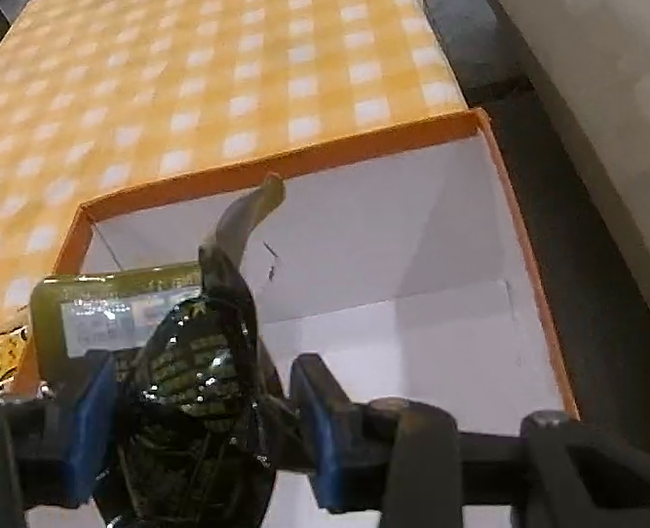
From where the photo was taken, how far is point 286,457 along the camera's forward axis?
11.5 cm

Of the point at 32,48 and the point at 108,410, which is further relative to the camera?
the point at 32,48

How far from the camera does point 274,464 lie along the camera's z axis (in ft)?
0.386

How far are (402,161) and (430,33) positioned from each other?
322 millimetres

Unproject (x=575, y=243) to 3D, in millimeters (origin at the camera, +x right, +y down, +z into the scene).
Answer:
(355, -24, 992)

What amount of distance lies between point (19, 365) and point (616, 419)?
0.663 metres

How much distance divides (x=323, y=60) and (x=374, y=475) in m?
0.582

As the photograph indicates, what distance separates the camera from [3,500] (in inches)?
2.63

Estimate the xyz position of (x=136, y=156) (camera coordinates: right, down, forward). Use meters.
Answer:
(-0.161, -0.092, 0.609)

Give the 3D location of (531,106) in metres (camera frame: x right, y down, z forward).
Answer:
(0.367, -0.266, 1.226)

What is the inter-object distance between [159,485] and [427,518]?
0.061 metres

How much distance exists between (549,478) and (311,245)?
1.010 ft

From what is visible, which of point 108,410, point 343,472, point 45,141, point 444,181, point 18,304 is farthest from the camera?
point 45,141

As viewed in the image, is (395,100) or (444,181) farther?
(395,100)

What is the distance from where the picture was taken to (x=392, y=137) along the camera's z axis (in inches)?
13.41

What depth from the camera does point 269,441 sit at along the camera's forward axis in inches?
4.63

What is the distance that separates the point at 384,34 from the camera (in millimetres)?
642

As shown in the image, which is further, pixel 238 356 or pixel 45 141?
pixel 45 141

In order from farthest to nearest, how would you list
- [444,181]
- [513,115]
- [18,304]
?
[513,115] → [18,304] → [444,181]

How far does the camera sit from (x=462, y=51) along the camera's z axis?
4.608 ft

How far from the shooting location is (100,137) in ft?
2.145

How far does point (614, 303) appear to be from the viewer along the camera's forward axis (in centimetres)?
90.5
